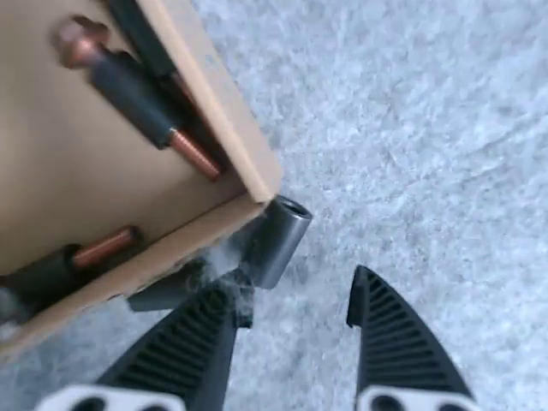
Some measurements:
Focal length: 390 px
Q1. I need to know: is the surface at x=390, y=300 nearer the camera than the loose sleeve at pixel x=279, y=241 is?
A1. yes

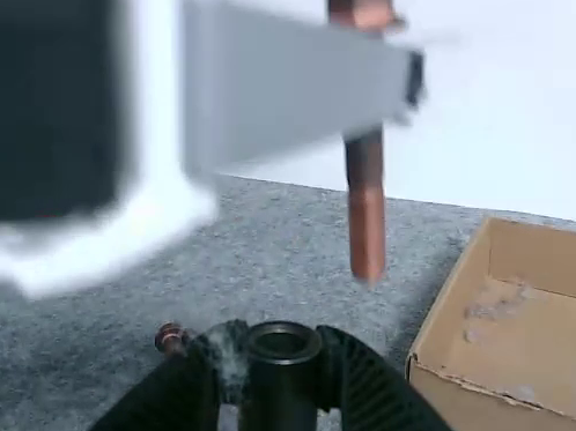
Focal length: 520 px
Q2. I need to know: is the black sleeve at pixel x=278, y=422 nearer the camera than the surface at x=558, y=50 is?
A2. yes

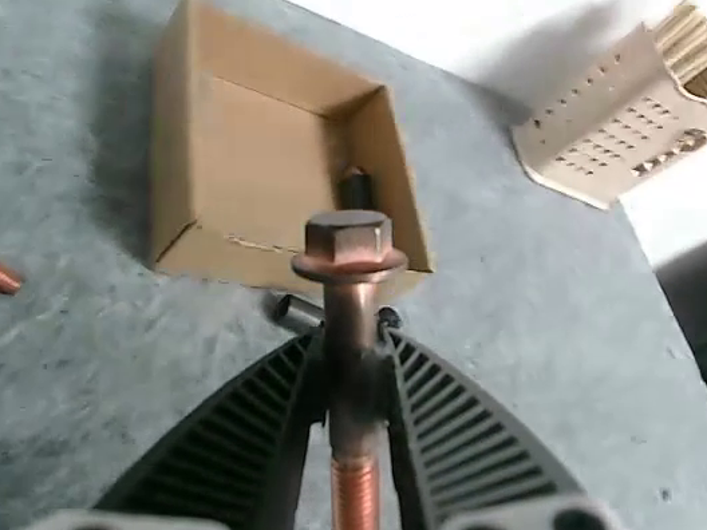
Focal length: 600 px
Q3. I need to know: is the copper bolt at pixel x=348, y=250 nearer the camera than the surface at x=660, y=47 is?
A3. yes

